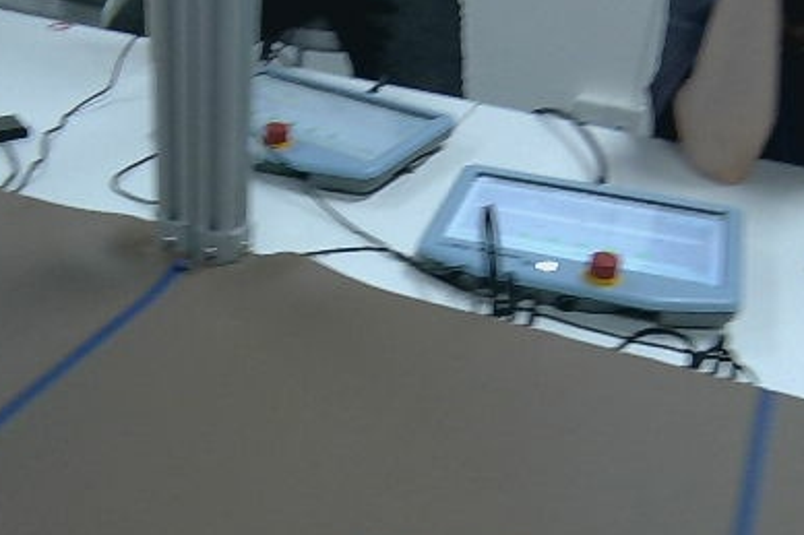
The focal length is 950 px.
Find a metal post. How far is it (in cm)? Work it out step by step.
Location: (203, 79)
Opposite edges: (153, 81), (251, 81)
Apparent size = 251 - 153 = 98 px
Physical size ≈ 6.2 cm
Depth = focal length × physical size / apparent size = 950 × 6.2 / 98 = 60.1 cm
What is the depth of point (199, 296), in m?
0.652
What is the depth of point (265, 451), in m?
0.525
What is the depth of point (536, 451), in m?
0.541
